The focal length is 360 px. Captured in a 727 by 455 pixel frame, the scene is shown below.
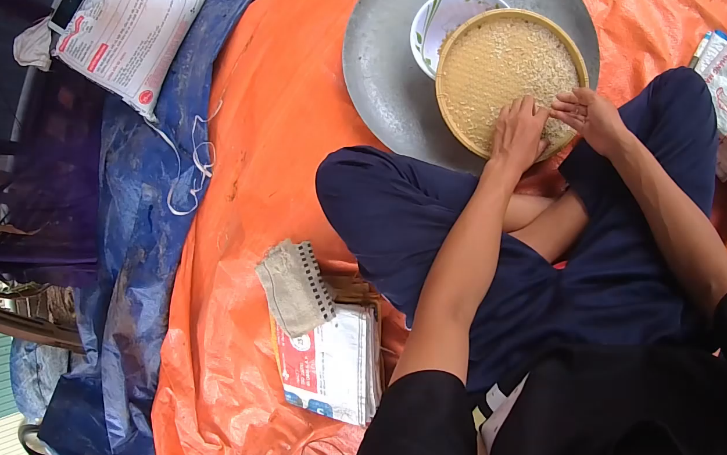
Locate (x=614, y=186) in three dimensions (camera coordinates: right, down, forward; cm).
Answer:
(37.0, -5.6, 43.4)

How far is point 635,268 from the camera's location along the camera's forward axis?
357 millimetres

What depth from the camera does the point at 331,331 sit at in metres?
0.661

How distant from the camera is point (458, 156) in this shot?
2.116 ft

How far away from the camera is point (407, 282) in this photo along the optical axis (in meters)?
0.476

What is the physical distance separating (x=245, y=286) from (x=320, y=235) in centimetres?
25.1

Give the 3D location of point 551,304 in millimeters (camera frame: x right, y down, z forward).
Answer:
(223, 98, 385)

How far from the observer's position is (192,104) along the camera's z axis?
842 mm

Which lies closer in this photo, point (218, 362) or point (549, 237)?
point (549, 237)

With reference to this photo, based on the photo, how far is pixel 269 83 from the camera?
0.766 meters

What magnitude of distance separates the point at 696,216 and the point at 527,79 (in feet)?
1.202

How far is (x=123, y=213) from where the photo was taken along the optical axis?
0.931 metres

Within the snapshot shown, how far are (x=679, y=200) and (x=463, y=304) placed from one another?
30.1cm

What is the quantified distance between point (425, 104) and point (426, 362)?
19.86 inches

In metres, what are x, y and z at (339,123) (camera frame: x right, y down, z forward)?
(-0.052, -0.208, 0.701)

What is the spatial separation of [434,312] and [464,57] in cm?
42.1

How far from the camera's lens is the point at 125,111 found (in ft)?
2.851

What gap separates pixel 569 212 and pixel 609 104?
0.177 m

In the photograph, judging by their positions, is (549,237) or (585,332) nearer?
(585,332)

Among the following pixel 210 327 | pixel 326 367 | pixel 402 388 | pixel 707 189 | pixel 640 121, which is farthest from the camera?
pixel 210 327

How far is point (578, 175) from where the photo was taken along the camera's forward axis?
19.62 inches

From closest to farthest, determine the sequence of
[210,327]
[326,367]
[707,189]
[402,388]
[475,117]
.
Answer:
[402,388] → [707,189] → [475,117] → [326,367] → [210,327]
